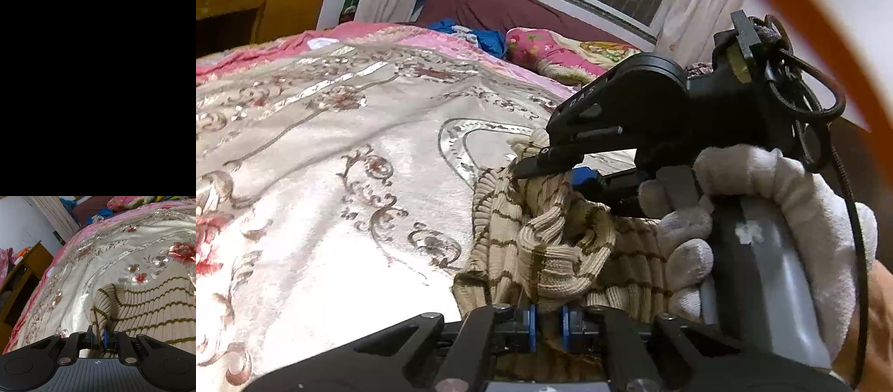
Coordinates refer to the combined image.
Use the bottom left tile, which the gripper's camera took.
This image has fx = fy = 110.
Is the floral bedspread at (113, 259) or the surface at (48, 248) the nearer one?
the floral bedspread at (113, 259)
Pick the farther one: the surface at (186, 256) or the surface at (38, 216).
the surface at (38, 216)
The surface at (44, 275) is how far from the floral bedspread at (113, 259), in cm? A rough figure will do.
56 cm
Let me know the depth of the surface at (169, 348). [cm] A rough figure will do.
6 cm
